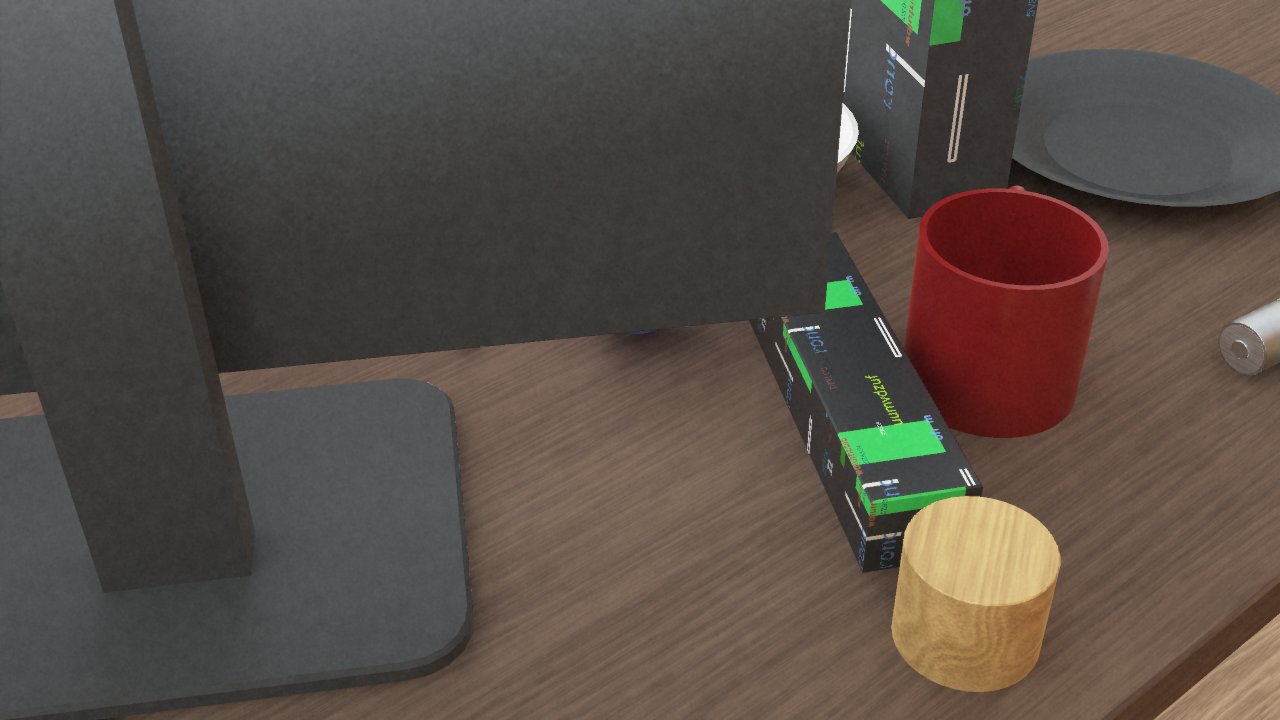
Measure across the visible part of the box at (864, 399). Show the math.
True size ≈ 5.6 cm
Endpoints: (801, 436), (915, 370)
Size in pixels = √((915 - 801)² + (436 - 370)²) = 132 px
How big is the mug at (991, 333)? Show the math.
True size ≈ 11.1 cm
Endpoints: (970, 433), (1024, 189)
Size in pixels = √((1024 - 970)² + (433 - 189)²) = 250 px
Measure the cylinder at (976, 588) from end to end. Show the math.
True size ≈ 7.0 cm
Endpoints: (962, 690), (989, 498)
Size in pixels = √((989 - 962)² + (690 - 498)²) = 194 px
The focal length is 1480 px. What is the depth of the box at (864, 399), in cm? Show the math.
Distance from the camera = focal length · true size / size in pixels = 1480 · 5.6 / 132 = 62.8 cm
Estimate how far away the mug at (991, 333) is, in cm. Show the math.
Distance from the camera = focal length · true size / size in pixels = 1480 · 11.1 / 250 = 65.7 cm
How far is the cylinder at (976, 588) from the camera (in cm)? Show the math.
Distance from the camera = focal length · true size / size in pixels = 1480 · 7.0 / 194 = 53.4 cm
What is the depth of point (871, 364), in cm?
62.0
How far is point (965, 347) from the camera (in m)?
0.619
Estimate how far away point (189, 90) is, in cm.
47.1
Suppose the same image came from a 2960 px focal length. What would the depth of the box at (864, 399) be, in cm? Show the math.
Distance from the camera = focal length · true size / size in pixels = 2960 · 5.6 / 132 = 125.6 cm
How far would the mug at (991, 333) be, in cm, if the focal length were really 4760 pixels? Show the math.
Distance from the camera = focal length · true size / size in pixels = 4760 · 11.1 / 250 = 211.3 cm
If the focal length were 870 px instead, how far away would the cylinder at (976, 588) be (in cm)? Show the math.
Distance from the camera = focal length · true size / size in pixels = 870 · 7.0 / 194 = 31.4 cm
